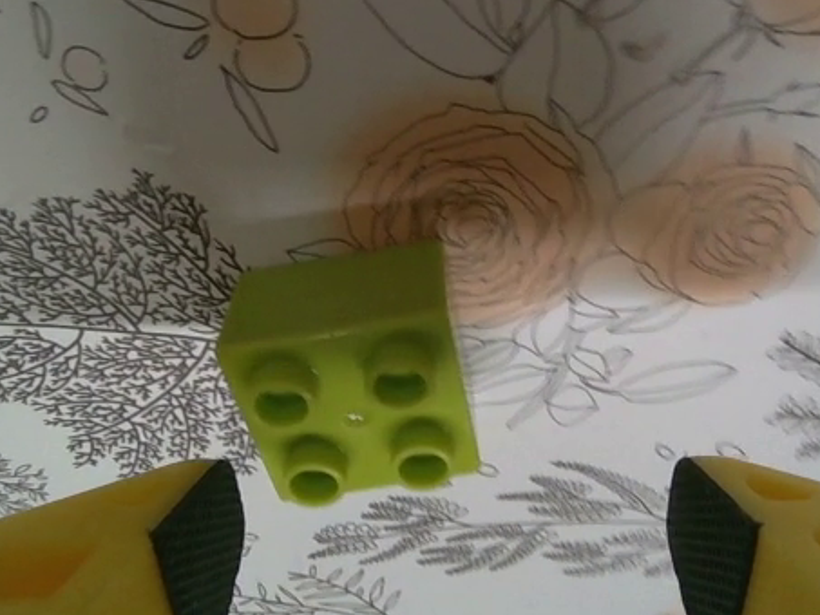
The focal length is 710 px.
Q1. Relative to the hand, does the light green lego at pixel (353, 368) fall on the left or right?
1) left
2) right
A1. 1

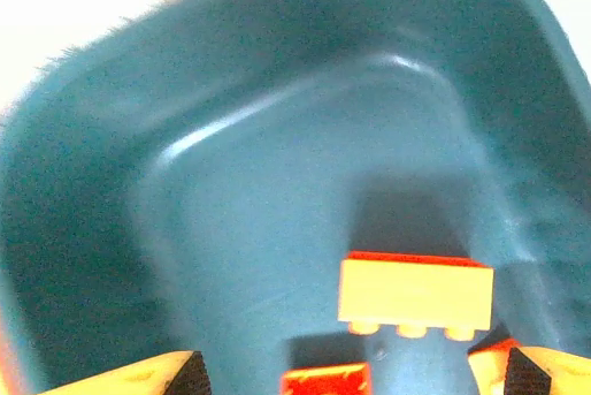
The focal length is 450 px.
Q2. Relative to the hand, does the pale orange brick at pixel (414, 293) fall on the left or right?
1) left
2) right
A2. 2

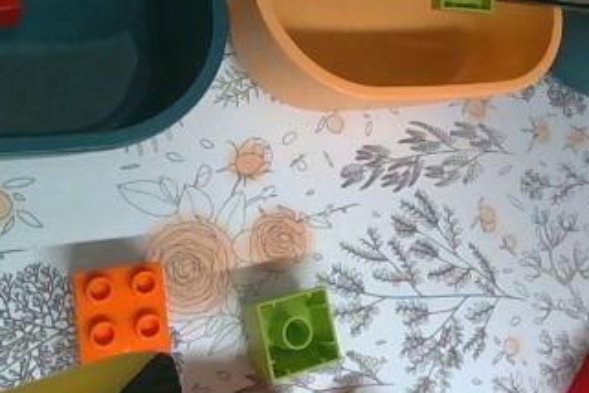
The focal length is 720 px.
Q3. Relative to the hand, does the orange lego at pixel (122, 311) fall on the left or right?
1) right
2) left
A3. 2

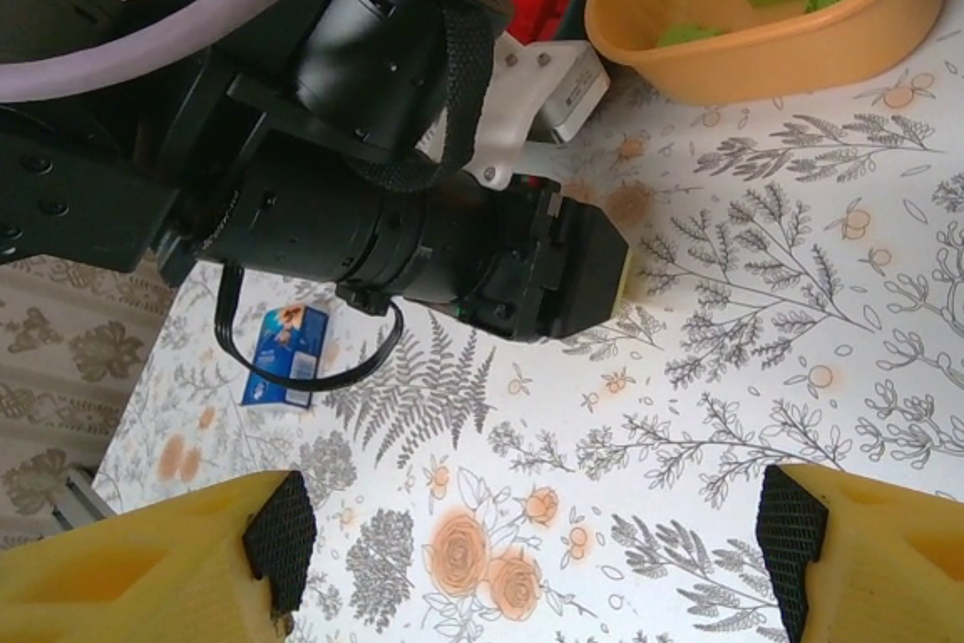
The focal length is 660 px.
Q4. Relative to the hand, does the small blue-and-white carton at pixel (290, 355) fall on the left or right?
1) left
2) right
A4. 1

